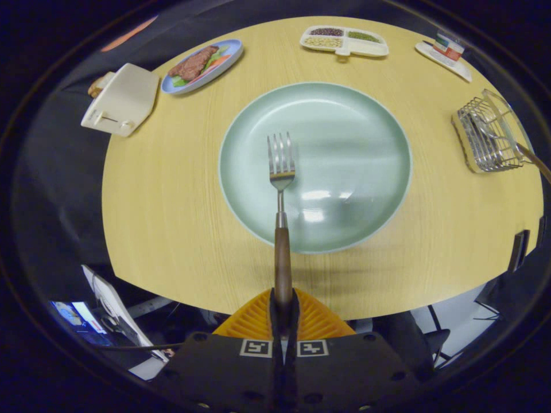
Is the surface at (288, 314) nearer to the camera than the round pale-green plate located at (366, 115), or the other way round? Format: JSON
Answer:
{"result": "surface at (288, 314)"}
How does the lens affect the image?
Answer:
The wide fisheye lens curves the scene and leaves the corners dark.
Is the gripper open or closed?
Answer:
Closed on the fork's handle.
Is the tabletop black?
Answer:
No, it's light wood.
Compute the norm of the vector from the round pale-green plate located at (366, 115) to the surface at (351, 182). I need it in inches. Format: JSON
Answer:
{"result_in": 3.7}
